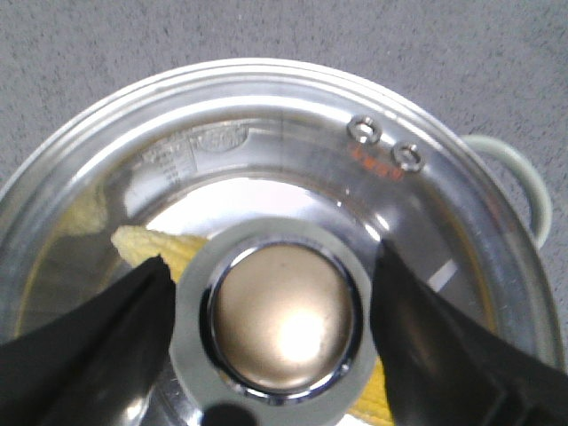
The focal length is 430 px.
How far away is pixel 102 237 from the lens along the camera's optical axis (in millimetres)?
222

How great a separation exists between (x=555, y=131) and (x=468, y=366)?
37.6 cm

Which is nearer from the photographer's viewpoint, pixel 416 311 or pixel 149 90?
pixel 416 311

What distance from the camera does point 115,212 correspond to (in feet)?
0.731

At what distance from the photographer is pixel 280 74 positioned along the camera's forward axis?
203 mm

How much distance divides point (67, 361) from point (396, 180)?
181 millimetres

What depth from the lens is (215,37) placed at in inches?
15.02

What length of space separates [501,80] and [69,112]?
36.8 centimetres

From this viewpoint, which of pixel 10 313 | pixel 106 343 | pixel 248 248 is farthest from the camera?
pixel 10 313

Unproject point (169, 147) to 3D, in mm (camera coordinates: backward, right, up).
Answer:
(-217, -57, 23)

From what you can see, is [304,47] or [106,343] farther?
[304,47]

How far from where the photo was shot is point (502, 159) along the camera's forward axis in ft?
0.730

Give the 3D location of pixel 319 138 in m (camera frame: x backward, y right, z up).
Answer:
(-0.226, 0.018, 0.028)

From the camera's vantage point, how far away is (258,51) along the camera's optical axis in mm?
381

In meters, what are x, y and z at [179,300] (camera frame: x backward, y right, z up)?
(-0.135, -0.032, -0.033)

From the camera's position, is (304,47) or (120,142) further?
(304,47)

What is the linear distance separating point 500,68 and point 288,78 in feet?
0.920

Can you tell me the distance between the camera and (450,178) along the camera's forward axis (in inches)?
8.01

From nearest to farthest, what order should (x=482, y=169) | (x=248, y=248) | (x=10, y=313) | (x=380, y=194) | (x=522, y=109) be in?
(x=248, y=248) → (x=10, y=313) → (x=482, y=169) → (x=380, y=194) → (x=522, y=109)

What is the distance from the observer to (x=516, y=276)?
0.189 metres

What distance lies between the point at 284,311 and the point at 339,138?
0.124 m

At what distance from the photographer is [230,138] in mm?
227

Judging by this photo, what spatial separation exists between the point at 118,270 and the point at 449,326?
0.643 ft
